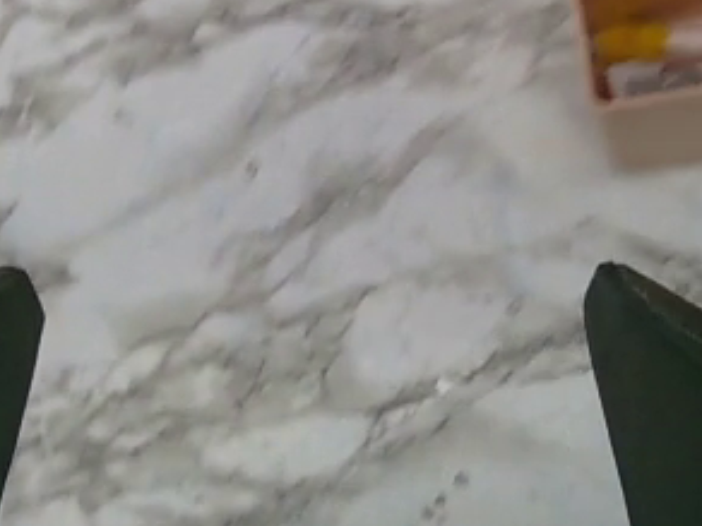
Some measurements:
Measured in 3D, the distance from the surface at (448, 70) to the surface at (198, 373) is 17.7 cm.
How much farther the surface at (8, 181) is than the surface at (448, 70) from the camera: 7.0 cm.
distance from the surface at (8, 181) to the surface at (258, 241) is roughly 14.8 cm
